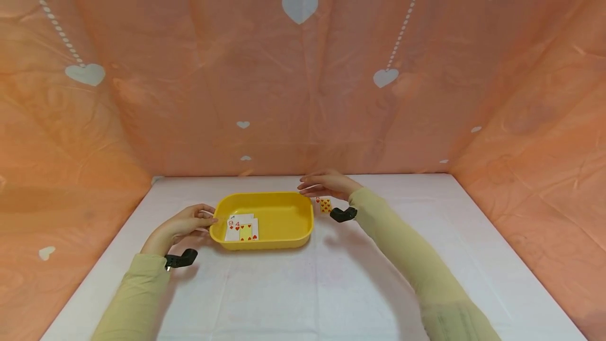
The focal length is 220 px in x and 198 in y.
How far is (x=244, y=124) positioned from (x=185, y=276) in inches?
16.15

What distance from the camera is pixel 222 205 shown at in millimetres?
580

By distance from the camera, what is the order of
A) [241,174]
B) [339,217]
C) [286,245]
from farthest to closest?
[241,174], [286,245], [339,217]

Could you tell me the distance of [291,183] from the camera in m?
0.810

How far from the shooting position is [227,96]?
496 millimetres

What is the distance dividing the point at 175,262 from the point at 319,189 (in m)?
0.346

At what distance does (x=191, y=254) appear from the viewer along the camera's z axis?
1.508 ft

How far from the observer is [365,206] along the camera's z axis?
0.444m

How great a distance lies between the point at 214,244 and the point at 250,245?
90 mm

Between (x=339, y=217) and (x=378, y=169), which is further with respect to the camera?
(x=378, y=169)

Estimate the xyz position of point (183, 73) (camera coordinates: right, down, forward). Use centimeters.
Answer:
(-24.5, -21.4, 44.8)

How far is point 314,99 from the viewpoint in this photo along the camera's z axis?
1.679ft

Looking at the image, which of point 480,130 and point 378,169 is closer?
point 480,130

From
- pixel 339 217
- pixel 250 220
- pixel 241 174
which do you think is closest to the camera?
pixel 339 217

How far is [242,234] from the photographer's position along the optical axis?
579 millimetres

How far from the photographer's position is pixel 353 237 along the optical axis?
23.40 inches

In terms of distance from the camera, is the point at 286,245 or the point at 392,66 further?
the point at 286,245

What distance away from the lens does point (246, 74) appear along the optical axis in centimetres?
45.8

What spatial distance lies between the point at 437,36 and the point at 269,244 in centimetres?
60.5

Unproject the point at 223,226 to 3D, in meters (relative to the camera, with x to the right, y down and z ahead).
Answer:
(-0.217, 0.166, 0.590)

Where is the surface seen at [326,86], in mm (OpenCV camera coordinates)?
(45, -203, 490)

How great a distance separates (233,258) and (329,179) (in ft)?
1.014

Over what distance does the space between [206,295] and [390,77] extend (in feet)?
2.163
